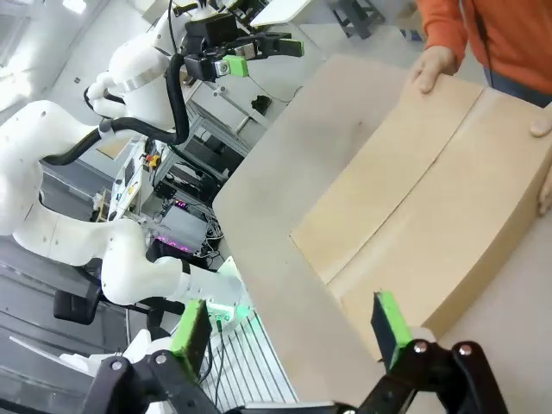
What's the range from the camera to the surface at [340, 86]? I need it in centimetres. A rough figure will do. Depth: 73 cm.
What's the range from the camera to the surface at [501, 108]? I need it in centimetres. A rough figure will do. Depth: 30 cm.
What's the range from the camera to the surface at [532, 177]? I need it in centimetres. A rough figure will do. Depth: 24 cm.
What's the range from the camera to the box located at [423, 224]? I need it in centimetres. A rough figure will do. Depth: 33 cm.
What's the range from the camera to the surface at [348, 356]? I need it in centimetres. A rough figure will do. Depth: 42 cm.
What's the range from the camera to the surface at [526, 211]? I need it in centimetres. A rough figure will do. Depth: 28 cm.
